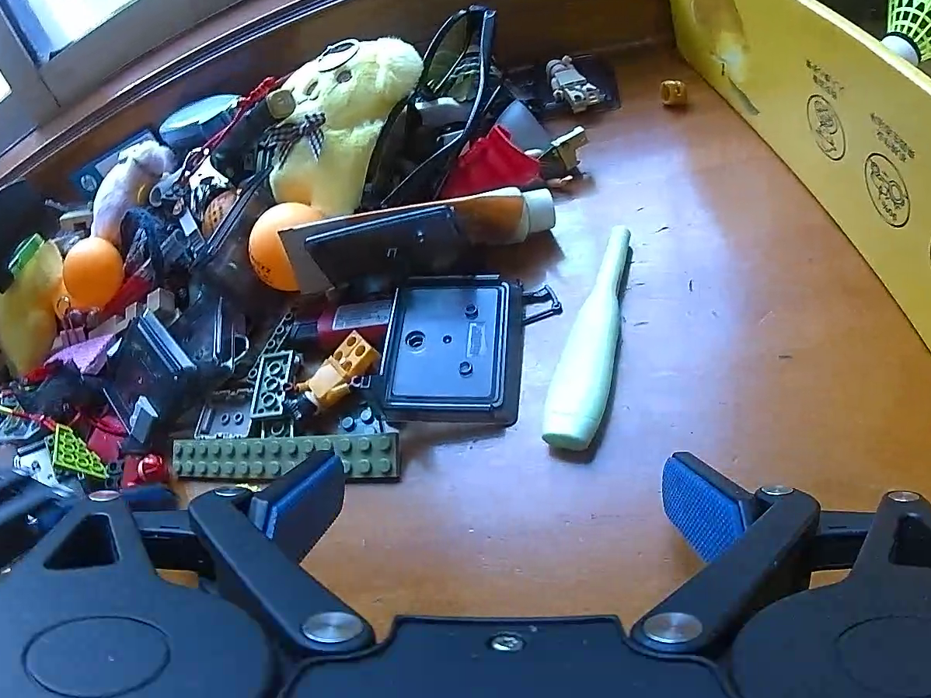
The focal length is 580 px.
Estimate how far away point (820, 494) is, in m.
0.155
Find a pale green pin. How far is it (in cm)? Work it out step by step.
Position in the image: (587, 350)
Edges: (568, 333), (619, 348)
Apparent size = √((619 − 568)² + (348 − 333)²) = 53 px
Real size ≈ 1.9 cm
Distance = focal length × real size ÷ apparent size = 580 × 1.9 ÷ 53 = 20.8 cm
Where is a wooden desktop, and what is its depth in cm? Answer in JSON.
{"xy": [727, 326], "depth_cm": 20.3}
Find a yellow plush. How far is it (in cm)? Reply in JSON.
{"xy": [346, 116], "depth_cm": 24.7}
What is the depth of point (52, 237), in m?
0.293
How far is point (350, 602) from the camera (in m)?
0.172
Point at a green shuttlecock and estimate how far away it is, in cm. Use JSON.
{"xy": [925, 15], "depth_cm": 24.3}
